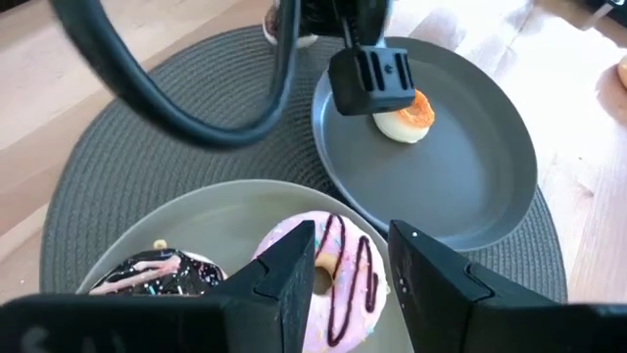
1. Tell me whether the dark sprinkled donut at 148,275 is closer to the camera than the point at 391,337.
Yes.
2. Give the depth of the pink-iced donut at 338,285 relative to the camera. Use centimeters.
18.7 centimeters.
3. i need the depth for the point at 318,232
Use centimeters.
19.6 centimeters.
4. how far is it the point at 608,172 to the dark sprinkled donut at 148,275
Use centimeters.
42.1 centimeters.
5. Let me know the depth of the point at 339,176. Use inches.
9.5 inches.
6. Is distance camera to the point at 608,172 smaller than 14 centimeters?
No.
